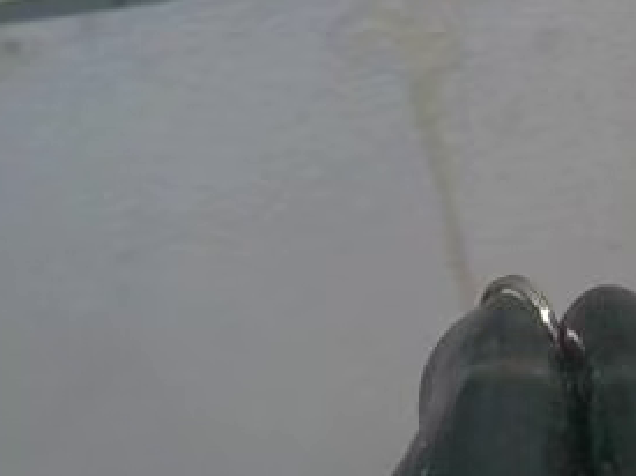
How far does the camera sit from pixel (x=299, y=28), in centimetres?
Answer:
Estimated at 43.2 centimetres.
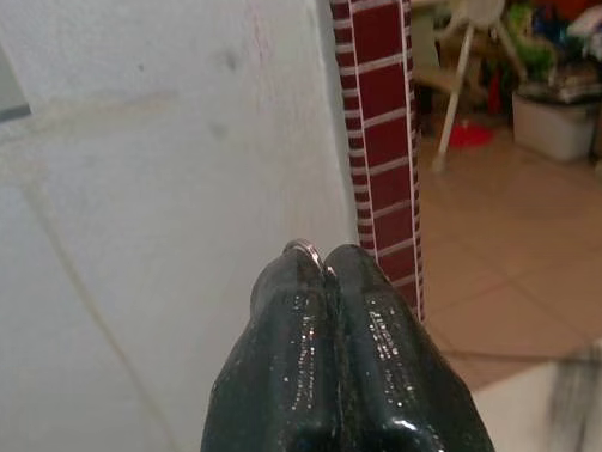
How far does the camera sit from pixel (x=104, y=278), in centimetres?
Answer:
Estimated at 47.5 centimetres.
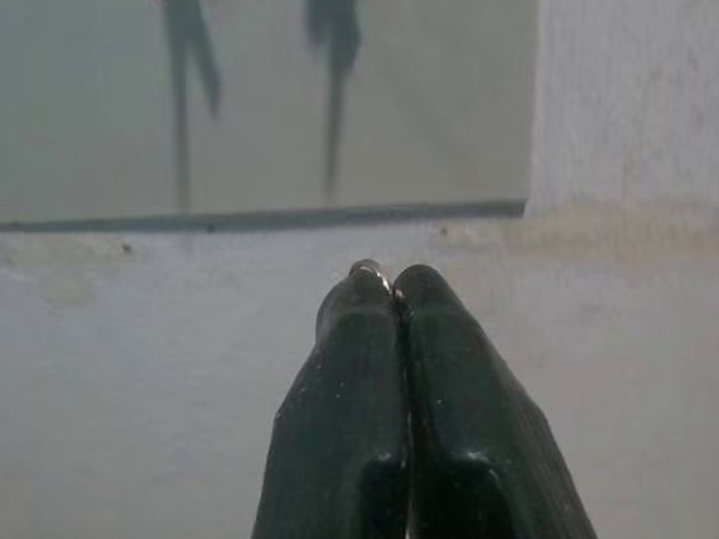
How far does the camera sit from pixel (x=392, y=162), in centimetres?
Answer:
Estimated at 21.4 centimetres.
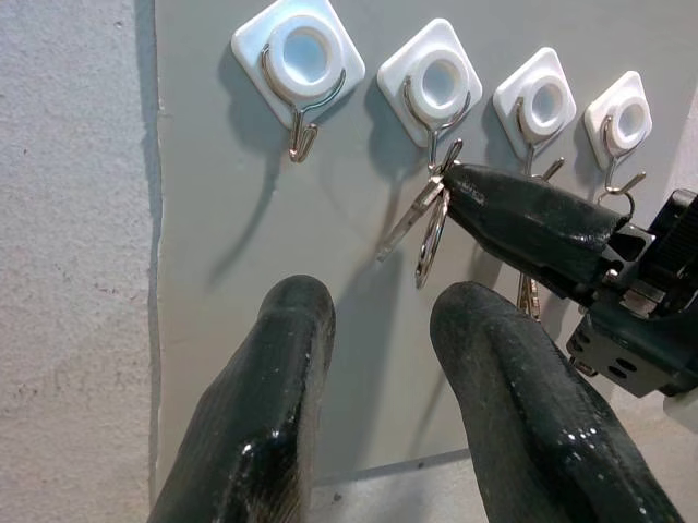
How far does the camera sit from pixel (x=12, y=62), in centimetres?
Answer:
Estimated at 14.1 centimetres.
